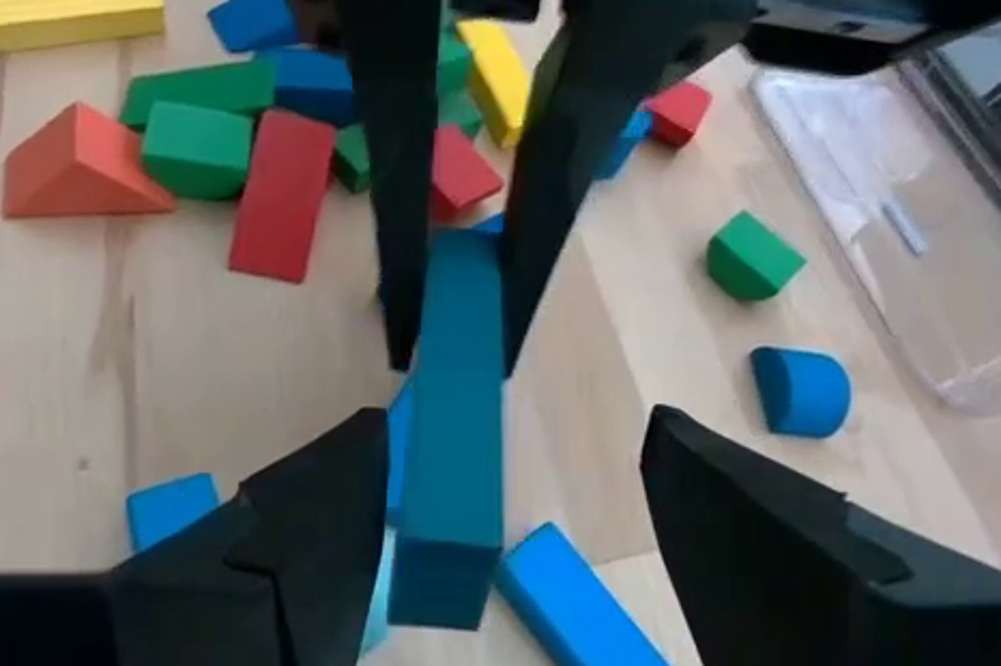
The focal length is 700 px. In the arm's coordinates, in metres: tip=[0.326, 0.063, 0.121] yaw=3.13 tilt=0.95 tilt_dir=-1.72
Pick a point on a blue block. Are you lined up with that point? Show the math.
Blue block: at (802, 377)
Spot straight below the gripper: (414, 599)
Offset right in the picture ≈ 0.156 m
Offset up in the picture ≈ 0.090 m
Picture right, in the arm's axes = (cos(yaw), sin(yaw)) = (cos(3.13), sin(3.13)) = (-1.000, 0.012)
Picture up, in the arm's axes = (-sin(yaw), cos(yaw)) = (-0.012, -1.000)
Move = offset right × picture right + offset up × picture up = 0.156 × (-1.000, 0.012) + 0.090 × (-0.012, -1.000) = (-0.157, -0.088) m
Target = tip + move = (0.326, 0.063) + (-0.157, -0.088) = (0.169, -0.025) m
Length of the move = √((-0.157)² + (-0.088)²) = 0.180 m
Lined up (within 0.02 m)? 0.180 ≥ 0.02, so no
